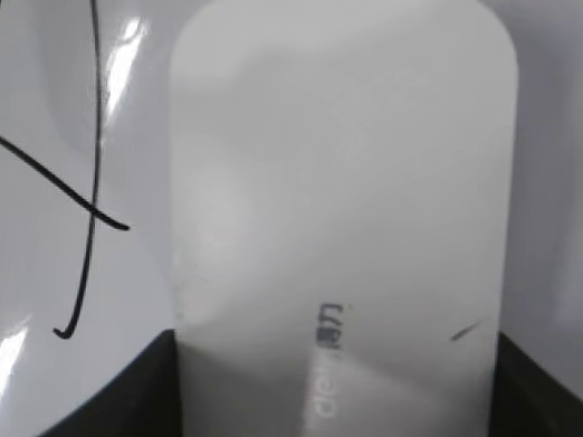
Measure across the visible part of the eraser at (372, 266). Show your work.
Actual size ≈ 5.8 cm
Edges: (174, 266), (502, 267)
Size in the image = √((502 − 174)² + (267 − 266)²) = 328 px
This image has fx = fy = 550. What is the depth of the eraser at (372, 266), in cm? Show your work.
Depth = focal length × actual size ÷ size in the image = 550 × 5.8 ÷ 328 = 9.7 cm
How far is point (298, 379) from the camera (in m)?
0.099
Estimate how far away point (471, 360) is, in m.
0.098
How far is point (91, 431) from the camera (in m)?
0.079
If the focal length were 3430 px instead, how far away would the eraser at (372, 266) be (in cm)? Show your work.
Depth = focal length × actual size ÷ size in the image = 3430 × 5.8 ÷ 328 = 60.7 cm
